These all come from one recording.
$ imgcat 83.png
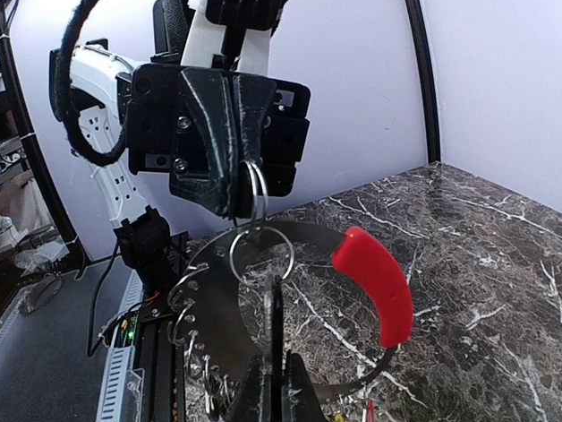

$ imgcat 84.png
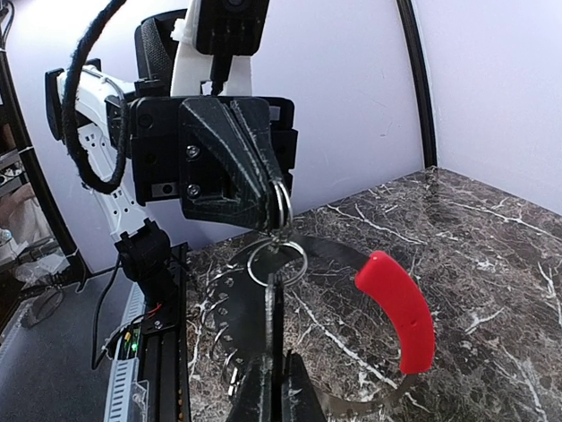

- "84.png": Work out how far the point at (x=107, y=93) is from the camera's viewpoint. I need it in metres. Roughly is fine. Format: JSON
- {"result_m": 0.30}
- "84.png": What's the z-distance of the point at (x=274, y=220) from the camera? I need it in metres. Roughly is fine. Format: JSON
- {"result_m": 0.11}
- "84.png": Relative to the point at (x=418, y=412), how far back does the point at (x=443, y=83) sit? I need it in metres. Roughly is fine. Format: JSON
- {"result_m": 0.44}
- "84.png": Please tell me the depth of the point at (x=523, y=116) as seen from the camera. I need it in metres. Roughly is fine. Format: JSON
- {"result_m": 0.47}
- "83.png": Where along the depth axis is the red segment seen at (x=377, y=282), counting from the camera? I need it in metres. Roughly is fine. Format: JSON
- {"result_m": 0.11}
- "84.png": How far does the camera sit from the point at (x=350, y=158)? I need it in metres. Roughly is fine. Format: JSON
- {"result_m": 0.77}
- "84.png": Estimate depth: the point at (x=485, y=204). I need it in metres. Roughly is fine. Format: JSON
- {"result_m": 0.54}
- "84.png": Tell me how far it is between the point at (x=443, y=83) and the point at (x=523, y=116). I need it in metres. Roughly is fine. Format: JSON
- {"result_m": 0.25}
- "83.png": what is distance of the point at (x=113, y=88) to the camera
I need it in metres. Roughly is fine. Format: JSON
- {"result_m": 0.27}
